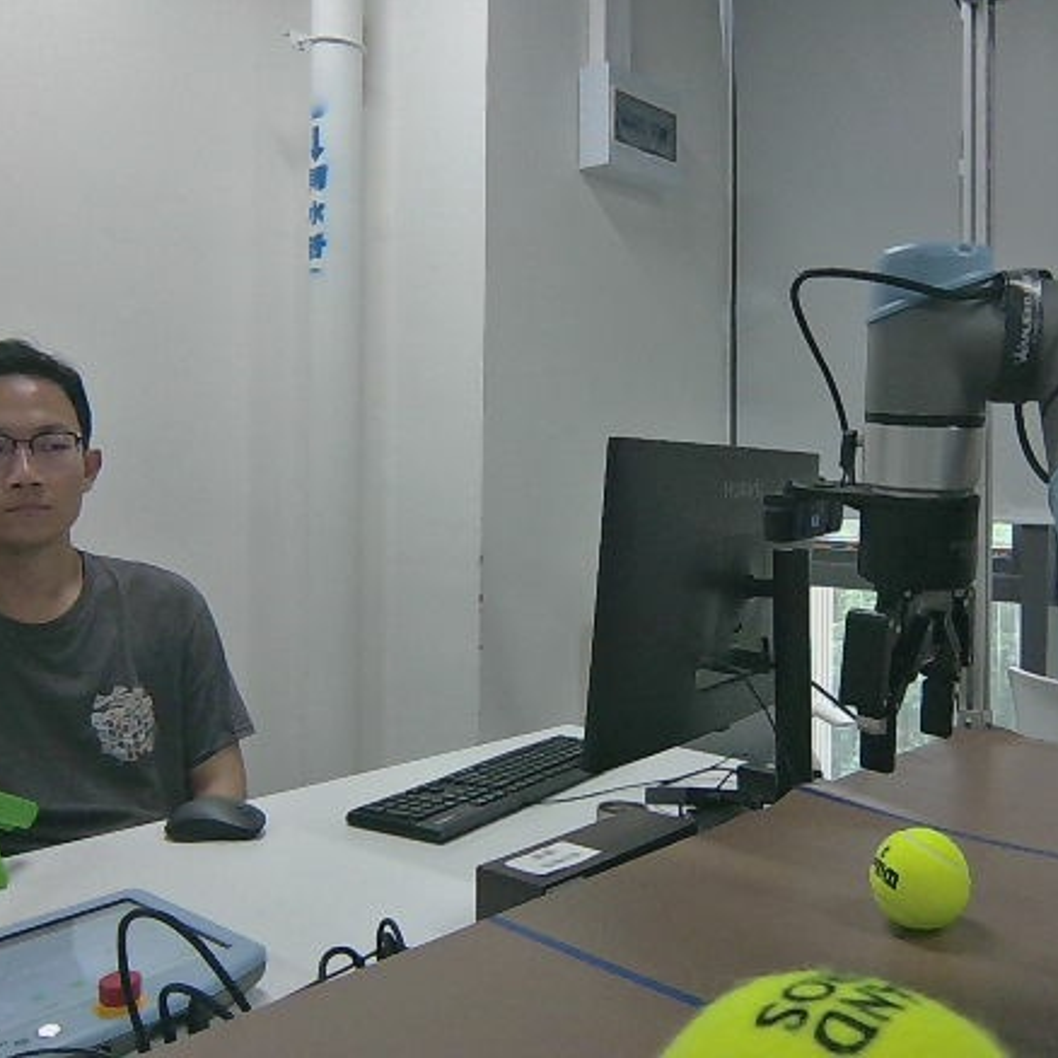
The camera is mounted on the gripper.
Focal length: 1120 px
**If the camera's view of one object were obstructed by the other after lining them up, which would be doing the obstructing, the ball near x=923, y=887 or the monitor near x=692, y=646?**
the ball

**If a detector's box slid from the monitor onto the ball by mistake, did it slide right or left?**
right

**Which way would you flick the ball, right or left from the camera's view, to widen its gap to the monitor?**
right

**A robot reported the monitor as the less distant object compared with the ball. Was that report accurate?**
no

